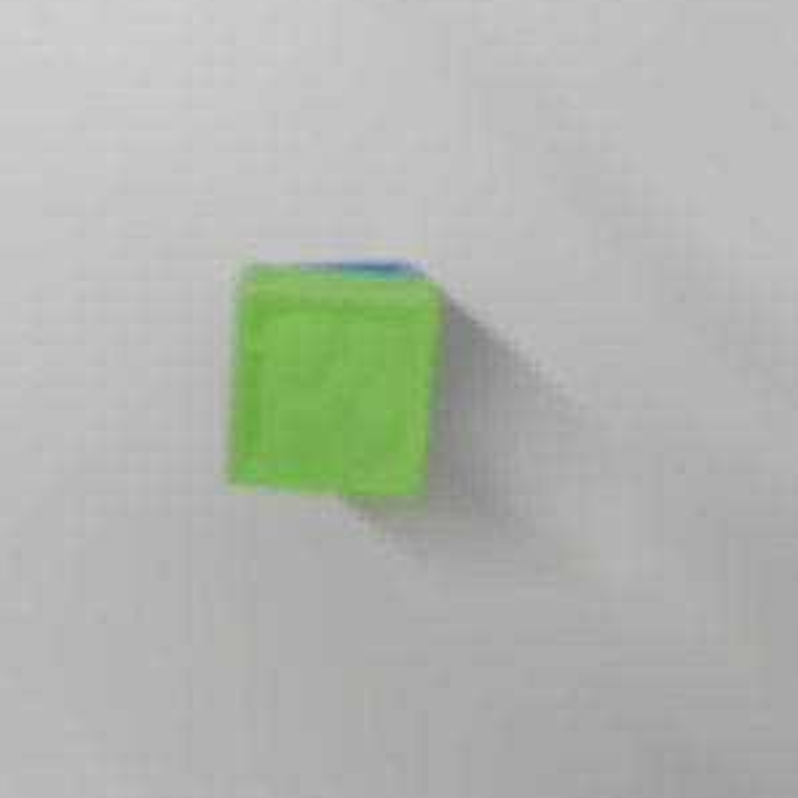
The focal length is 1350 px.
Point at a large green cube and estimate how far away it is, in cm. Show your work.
Pixel: (333, 344)
Opposite edges: (233, 373), (431, 387)
Size in pixels = √((431 - 233)² + (387 - 373)²) = 198 px
True size ≈ 5.2 cm
Distance from the camera = focal length × true size / size in pixels = 1350 × 5.2 / 198 = 35.5 cm
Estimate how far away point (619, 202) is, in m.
0.45
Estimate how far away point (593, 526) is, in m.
0.48
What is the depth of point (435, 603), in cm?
48.5
